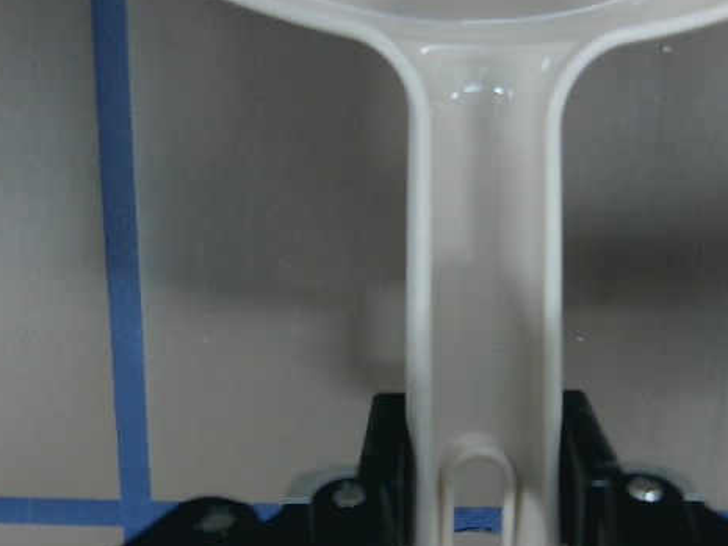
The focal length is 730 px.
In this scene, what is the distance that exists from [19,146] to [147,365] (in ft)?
0.246

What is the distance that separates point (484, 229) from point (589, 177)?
2.92 inches

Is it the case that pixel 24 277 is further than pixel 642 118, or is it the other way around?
pixel 24 277

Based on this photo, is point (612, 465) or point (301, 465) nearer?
point (612, 465)

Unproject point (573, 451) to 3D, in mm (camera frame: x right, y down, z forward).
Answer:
(37, 31, 127)

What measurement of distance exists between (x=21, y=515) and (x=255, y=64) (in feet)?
0.539

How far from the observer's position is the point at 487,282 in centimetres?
15.4

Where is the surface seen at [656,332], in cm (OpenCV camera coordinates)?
(9.1, 1.9, 22.2)

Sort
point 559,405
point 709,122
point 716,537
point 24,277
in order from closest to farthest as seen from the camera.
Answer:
point 716,537 → point 559,405 → point 709,122 → point 24,277

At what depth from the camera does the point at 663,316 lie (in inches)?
8.69

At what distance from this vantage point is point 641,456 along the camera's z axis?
0.760ft

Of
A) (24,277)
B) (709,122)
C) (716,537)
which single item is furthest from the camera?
(24,277)

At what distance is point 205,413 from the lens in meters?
0.238

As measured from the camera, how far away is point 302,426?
0.237m

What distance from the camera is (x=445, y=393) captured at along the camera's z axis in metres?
0.153

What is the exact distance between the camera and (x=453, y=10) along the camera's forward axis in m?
0.195

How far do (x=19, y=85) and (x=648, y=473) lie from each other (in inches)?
7.77

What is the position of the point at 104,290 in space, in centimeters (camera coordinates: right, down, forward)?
(-7.8, 0.5, 23.1)

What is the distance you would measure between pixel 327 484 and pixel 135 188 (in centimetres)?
13.7

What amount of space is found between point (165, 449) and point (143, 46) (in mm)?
124

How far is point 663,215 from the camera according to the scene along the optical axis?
0.701 ft

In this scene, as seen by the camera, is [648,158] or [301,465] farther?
[301,465]

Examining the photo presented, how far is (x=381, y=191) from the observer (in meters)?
0.218
